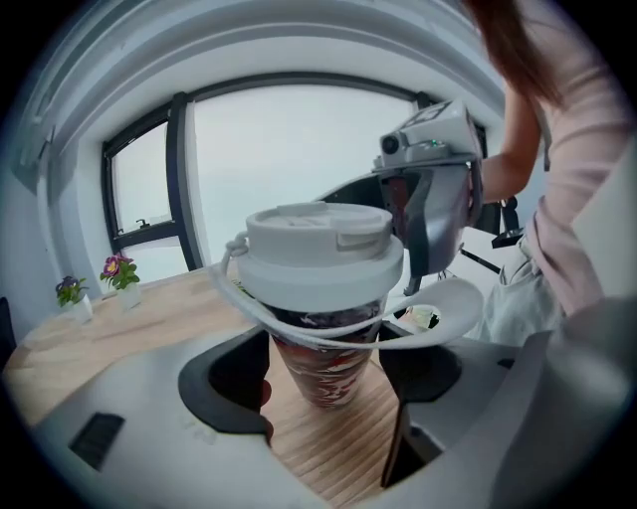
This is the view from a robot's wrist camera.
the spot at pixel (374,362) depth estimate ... 17.0 cm
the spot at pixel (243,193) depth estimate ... 84.1 cm
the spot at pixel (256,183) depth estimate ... 83.4 cm
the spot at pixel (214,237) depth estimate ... 89.4 cm
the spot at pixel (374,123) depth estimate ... 79.9 cm
